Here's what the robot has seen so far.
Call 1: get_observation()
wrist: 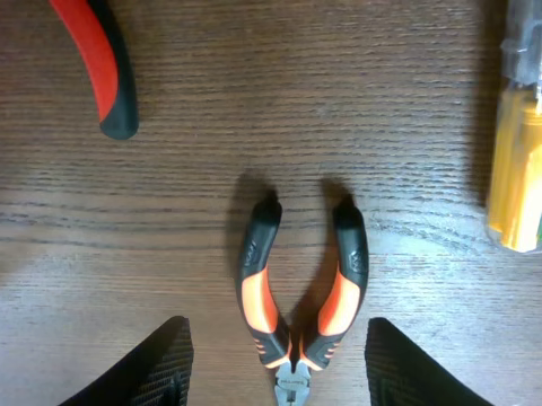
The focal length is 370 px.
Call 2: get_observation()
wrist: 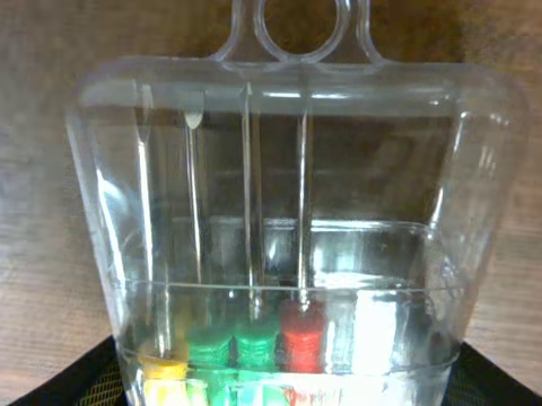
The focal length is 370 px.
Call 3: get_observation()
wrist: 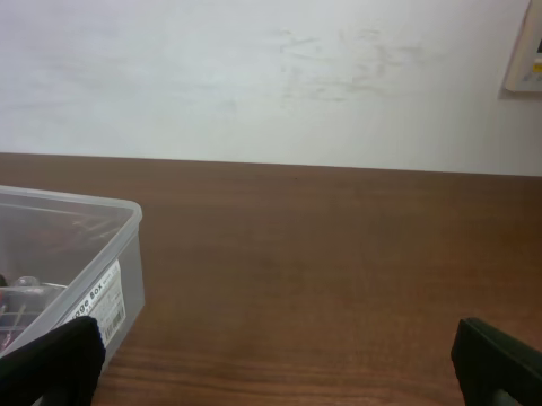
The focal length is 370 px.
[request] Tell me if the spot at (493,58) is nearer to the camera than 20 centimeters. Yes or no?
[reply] No.
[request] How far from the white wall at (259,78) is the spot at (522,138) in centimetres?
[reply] 44.0 centimeters.
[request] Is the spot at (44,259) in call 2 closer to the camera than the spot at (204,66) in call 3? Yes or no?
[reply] Yes.
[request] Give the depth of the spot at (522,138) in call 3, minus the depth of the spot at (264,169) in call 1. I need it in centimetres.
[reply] 44.7 centimeters.
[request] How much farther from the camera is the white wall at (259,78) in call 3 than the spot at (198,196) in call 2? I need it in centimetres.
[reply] 48.6 centimeters.
